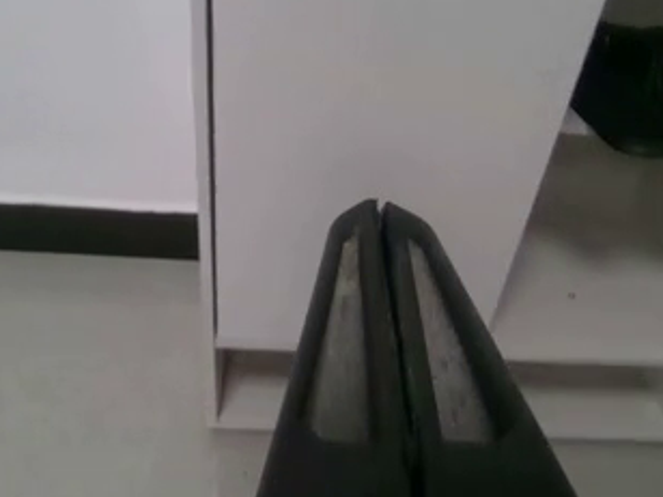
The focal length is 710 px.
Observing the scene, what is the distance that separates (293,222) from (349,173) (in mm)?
57

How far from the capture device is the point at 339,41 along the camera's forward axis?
1.387 ft

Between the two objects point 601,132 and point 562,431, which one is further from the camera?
point 562,431

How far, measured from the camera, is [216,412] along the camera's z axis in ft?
2.208

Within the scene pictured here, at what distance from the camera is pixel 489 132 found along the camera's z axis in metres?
0.475

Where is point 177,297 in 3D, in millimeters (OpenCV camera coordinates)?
(-181, 58, 820)

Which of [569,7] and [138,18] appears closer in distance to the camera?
[569,7]

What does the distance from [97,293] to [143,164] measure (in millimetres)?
160

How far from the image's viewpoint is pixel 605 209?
808mm

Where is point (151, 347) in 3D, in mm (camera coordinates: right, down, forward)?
(-197, 108, 766)

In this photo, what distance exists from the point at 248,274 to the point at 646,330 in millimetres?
400

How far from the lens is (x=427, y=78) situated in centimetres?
44.5

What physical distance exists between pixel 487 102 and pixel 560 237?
0.352 meters

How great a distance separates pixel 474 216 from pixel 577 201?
341 mm

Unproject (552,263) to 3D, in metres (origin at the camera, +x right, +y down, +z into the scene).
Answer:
(0.230, 0.016, 0.738)

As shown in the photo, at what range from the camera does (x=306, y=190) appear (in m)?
0.493

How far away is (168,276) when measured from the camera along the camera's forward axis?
2.769 ft

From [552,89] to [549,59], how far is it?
0.022 m

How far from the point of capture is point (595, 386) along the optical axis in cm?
77.6

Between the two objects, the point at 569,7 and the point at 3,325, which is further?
the point at 3,325

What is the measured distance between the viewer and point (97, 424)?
27.28 inches

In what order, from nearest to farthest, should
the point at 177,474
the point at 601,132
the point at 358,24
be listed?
1. the point at 358,24
2. the point at 601,132
3. the point at 177,474

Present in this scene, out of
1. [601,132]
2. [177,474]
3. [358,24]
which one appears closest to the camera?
[358,24]
